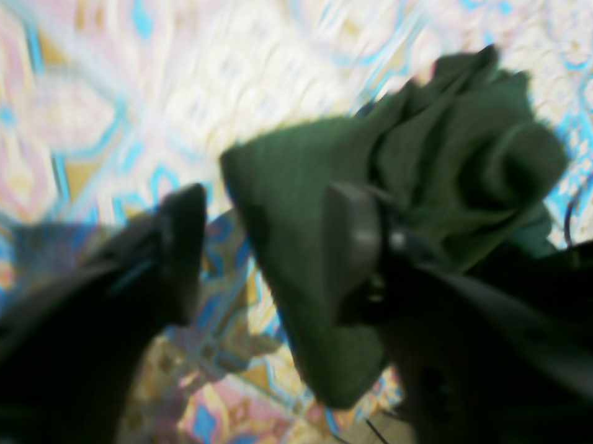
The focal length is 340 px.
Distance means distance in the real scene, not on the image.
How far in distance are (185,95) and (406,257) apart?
0.471ft

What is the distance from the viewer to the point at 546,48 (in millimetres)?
301

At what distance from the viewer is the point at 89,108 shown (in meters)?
0.153

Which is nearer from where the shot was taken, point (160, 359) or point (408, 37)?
point (160, 359)

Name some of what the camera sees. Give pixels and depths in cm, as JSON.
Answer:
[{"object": "shirt", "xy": [306, 260], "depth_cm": 19.3}]

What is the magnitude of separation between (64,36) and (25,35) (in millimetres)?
15

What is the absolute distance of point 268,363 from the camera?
20.8 cm

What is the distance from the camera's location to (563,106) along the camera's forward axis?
0.318m

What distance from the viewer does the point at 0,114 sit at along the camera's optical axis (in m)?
0.139

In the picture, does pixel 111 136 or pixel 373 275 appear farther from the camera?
pixel 111 136

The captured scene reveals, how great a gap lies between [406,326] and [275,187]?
0.115m

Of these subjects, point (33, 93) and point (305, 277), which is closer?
point (33, 93)

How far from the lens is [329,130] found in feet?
0.641

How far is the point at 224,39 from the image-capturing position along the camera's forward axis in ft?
0.586

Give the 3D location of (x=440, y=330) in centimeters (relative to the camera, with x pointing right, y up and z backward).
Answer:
(3.1, -2.4, -7.4)

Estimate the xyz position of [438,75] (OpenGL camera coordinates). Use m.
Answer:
(0.098, 0.101, -0.239)

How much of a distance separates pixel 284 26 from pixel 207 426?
0.776 feet

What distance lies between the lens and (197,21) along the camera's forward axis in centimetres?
17.1
